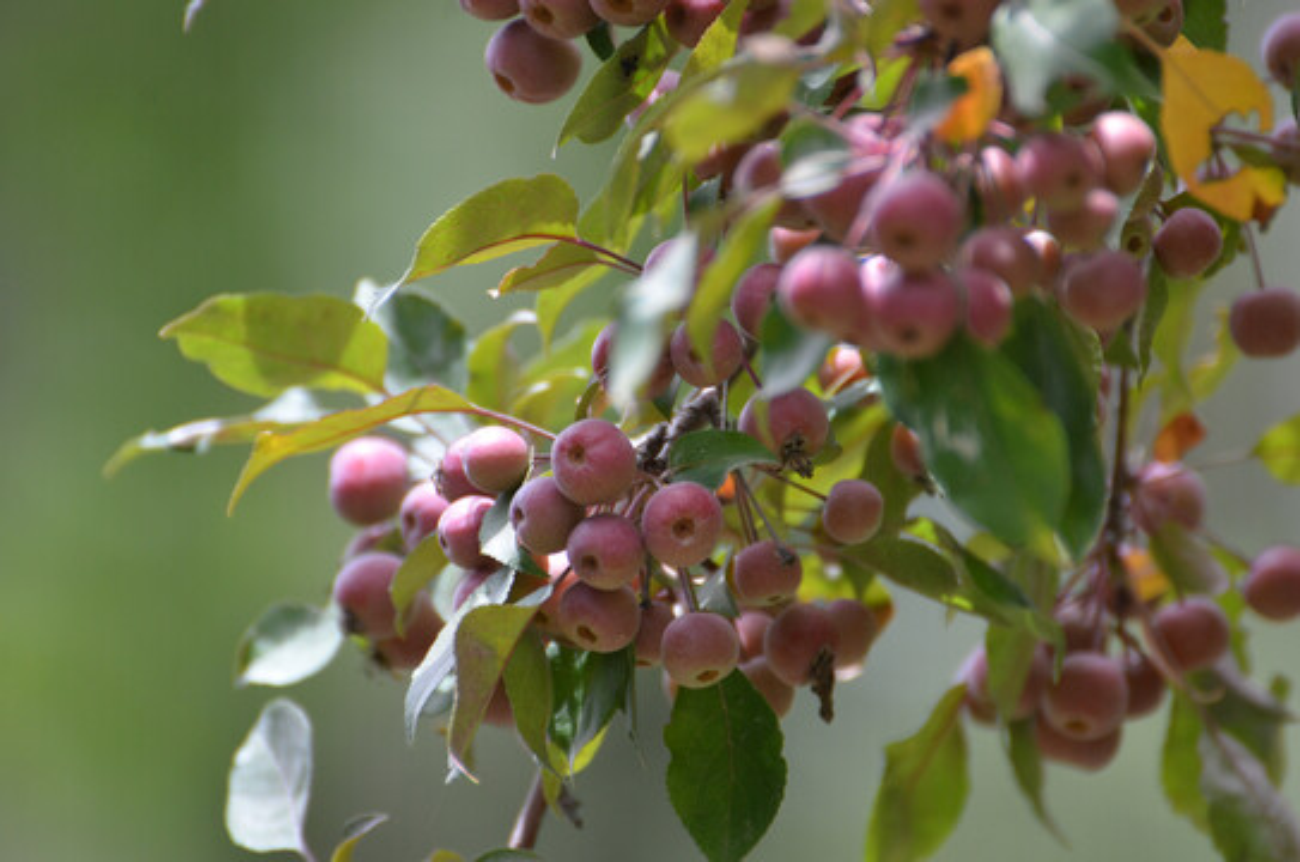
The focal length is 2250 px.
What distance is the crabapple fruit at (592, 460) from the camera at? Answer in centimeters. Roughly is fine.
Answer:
around 35 centimetres
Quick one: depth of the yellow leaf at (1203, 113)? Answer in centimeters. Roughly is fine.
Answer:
around 32 centimetres
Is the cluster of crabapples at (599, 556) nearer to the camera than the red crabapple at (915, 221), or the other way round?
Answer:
the red crabapple
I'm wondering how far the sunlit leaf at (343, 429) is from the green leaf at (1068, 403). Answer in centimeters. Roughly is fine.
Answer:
around 14 centimetres
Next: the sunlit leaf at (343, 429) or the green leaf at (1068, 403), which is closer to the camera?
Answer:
the green leaf
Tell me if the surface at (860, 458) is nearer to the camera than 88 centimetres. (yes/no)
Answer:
yes
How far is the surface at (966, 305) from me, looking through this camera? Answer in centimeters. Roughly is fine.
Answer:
around 29 centimetres
